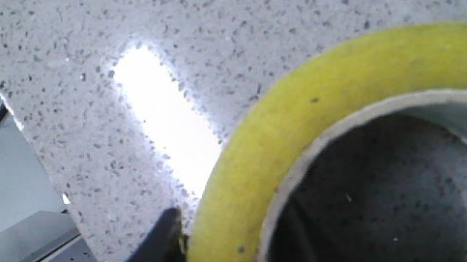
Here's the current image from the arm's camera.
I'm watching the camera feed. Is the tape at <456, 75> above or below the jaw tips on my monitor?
In the camera image, the tape at <456, 75> is above the jaw tips.
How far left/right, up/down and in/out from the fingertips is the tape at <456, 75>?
Move 4.9 cm right, 4.0 cm up and 0.6 cm forward.
